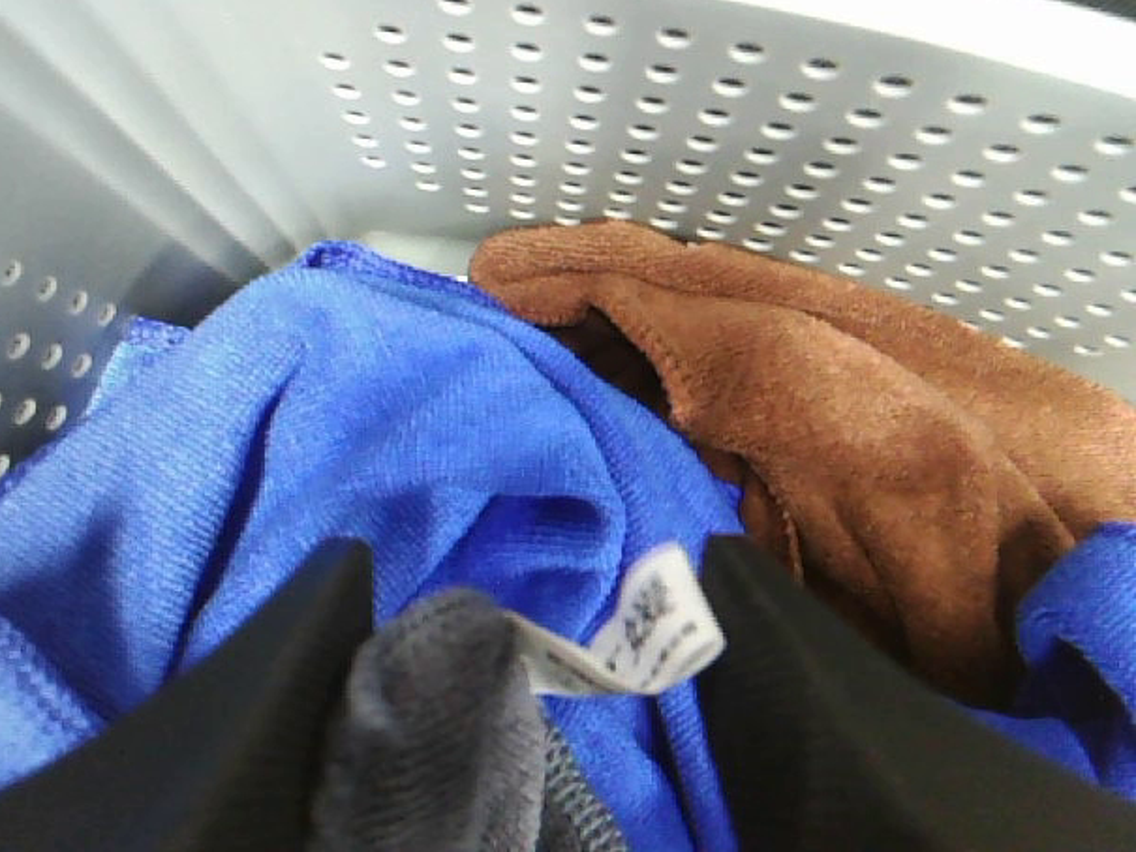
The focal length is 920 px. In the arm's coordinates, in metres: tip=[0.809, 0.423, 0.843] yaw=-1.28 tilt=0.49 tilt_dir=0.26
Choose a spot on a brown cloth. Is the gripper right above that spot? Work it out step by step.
Brown cloth: at (917, 462)
Where the gripper would land: (522, 572)
Offset right in the image ≈ 0.082 m
Offset up in the image ≈ 0.020 m
Image right, in the arm's axes = (cos(yaw), sin(yaw)) = (cos(-1.28), sin(-1.28)) = (0.287, -0.958)
Image up, in the arm's axes = (-sin(yaw), cos(yaw)) = (0.958, 0.287)
Move = offset right × image right + offset up × image up = 0.082 × (0.287, -0.958) + 0.020 × (0.958, 0.287) = (0.043, -0.073) m
Target = tip + move = (0.809, 0.423) + (0.043, -0.073) = (0.852, 0.350) m
Length of the move = √(0.043² + (-0.073)²) = 0.085 m
Lined up (within 0.02 m)? 0.085 ≥ 0.02, so no
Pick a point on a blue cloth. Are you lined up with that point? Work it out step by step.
Blue cloth: at (367, 400)
Where the gripper would land: (522, 572)
Offset right in the image ≈ -0.028 m
Offset up in the image ≈ 0.029 m
Image right, in the arm's axes = (cos(yaw), sin(yaw)) = (cos(-1.28), sin(-1.28)) = (0.287, -0.958)
Image up, in the arm's axes = (-sin(yaw), cos(yaw)) = (0.958, 0.287)
Move = offset right × image right + offset up × image up = -0.028 × (0.287, -0.958) + 0.029 × (0.958, 0.287) = (0.020, 0.035) m
Target = tip + move = (0.809, 0.423) + (0.020, 0.035) = (0.829, 0.458) m
Length of the move = √(0.020² + 0.035²) = 0.040 m
Lined up (within 0.02 m)? 0.040 ≥ 0.02, so no
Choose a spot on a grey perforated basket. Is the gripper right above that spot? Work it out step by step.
Grey perforated basket: at (162, 121)
Where the gripper would land: (522, 572)
Offset right in the image ≈ -0.062 m
Offset up in the image ≈ 0.075 m
Image right, in the arm's axes = (cos(yaw), sin(yaw)) = (cos(-1.28), sin(-1.28)) = (0.287, -0.958)
Image up, in the arm's axes = (-sin(yaw), cos(yaw)) = (0.958, 0.287)
Move = offset right × image right + offset up × image up = -0.062 × (0.287, -0.958) + 0.075 × (0.958, 0.287) = (0.054, 0.081) m
Target = tip + move = (0.809, 0.423) + (0.054, 0.081) = (0.863, 0.504) m
Length of the move = √(0.054² + 0.081²) = 0.097 m
Lined up (within 0.02 m)? 0.097 ≥ 0.02, so no
